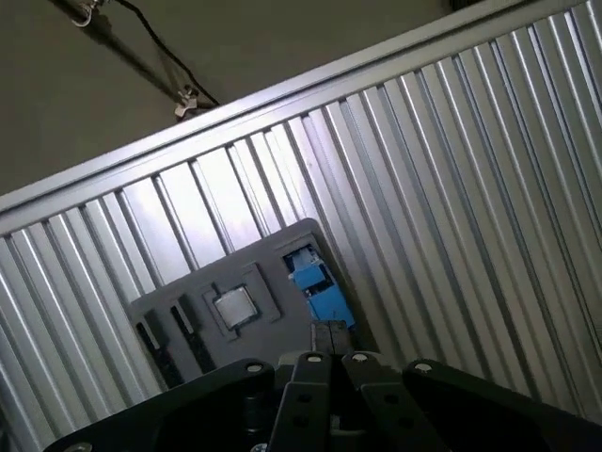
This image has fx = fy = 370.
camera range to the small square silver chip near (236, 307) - 35.6 centimeters
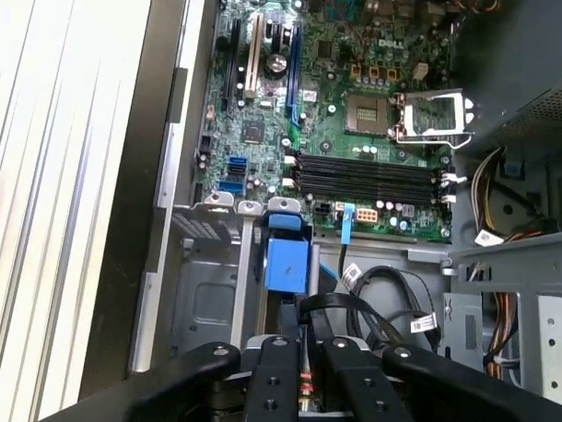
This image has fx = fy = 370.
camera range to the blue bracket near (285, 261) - 19.0 centimeters
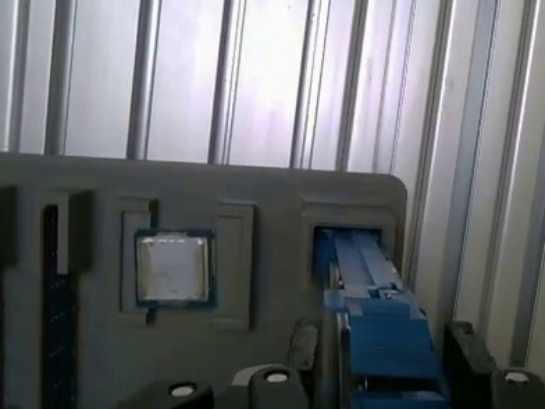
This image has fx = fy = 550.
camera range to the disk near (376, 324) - 12.6 centimeters
